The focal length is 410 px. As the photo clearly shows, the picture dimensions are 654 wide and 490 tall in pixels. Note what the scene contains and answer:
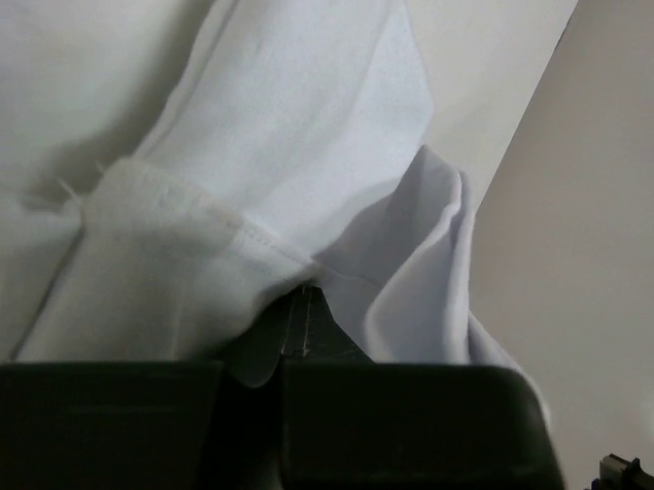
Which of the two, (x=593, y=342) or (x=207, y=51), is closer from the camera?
(x=207, y=51)

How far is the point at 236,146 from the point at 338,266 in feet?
0.228

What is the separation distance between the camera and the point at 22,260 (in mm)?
82

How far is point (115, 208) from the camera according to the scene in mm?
88

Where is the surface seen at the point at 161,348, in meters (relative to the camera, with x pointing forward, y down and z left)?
(0.104, 0.027, 0.043)

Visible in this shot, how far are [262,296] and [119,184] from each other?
0.053m

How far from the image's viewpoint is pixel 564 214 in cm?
56.6

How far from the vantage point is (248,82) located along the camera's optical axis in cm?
10.0

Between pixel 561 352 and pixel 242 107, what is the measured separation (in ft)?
2.390

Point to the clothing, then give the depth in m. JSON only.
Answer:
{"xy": [285, 132], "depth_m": 0.114}

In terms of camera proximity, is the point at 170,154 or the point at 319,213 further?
the point at 319,213

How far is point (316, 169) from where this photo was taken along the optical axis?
0.131 m

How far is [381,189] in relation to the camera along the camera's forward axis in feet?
0.539

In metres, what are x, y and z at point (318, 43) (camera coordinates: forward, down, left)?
(0.112, -0.056, 0.002)

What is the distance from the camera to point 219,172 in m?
0.101

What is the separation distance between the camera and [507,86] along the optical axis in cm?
33.2

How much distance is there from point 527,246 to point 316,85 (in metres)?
0.593

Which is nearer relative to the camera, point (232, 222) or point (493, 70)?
point (232, 222)
